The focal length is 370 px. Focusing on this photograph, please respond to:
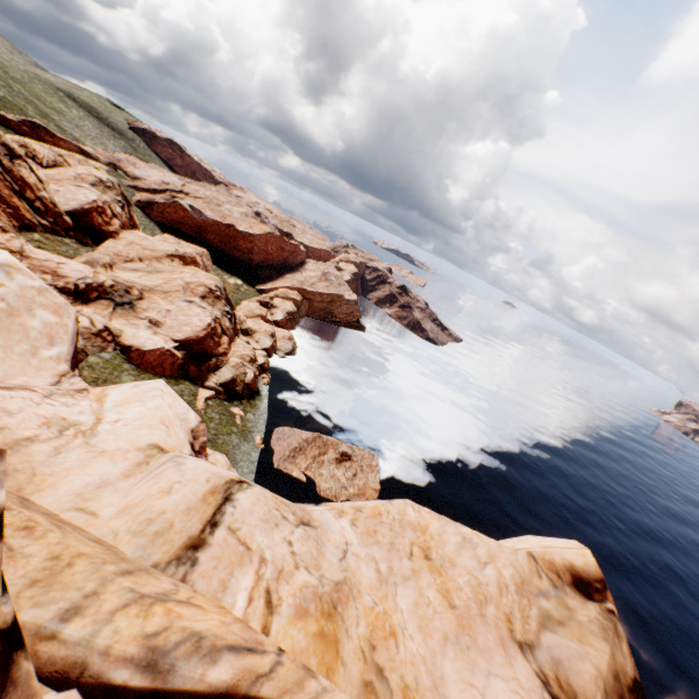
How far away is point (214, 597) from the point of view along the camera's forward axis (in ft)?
21.6

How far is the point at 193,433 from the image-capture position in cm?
1449

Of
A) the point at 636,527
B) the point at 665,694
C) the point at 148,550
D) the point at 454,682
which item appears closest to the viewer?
the point at 148,550

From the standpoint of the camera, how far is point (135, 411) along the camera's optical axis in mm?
12671

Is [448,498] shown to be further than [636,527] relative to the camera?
No

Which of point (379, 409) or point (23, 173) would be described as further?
point (379, 409)

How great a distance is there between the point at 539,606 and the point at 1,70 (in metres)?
111

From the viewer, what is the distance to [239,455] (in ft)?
122

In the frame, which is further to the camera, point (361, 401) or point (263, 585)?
point (361, 401)

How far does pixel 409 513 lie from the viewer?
13.1 meters

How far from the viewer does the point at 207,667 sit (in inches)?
184

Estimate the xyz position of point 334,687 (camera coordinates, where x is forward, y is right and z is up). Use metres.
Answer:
(5.06, -0.21, -4.65)

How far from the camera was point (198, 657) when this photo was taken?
4.76m

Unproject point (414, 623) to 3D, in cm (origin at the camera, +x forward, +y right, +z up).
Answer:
(911, 159, -676)

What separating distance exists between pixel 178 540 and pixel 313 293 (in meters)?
73.7

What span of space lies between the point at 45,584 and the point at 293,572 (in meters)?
4.45

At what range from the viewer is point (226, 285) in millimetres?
68968

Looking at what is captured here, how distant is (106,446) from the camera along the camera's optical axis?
34.1 ft

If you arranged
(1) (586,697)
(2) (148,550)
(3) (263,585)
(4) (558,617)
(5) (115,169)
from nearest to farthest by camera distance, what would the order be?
(2) (148,550) → (3) (263,585) → (1) (586,697) → (4) (558,617) → (5) (115,169)

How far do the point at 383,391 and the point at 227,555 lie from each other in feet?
197

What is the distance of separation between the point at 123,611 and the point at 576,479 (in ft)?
273

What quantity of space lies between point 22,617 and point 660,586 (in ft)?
241

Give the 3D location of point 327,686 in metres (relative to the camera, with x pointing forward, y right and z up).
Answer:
(5.04, -0.30, -4.62)
